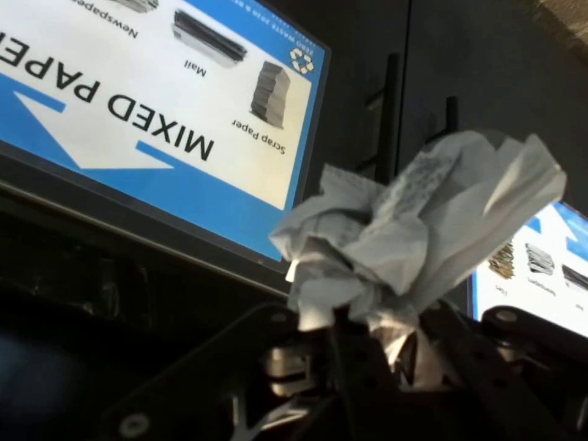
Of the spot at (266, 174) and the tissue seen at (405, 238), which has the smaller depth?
the tissue seen at (405, 238)

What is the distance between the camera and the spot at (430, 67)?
approx. 505 mm

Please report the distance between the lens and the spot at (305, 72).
approx. 388 mm

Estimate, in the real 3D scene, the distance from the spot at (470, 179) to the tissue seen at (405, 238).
approx. 25 mm

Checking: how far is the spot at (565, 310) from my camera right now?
approx. 499 mm

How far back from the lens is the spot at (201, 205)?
approx. 293 mm

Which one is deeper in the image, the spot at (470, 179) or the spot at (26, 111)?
the spot at (26, 111)

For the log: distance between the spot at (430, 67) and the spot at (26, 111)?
approx. 411 mm

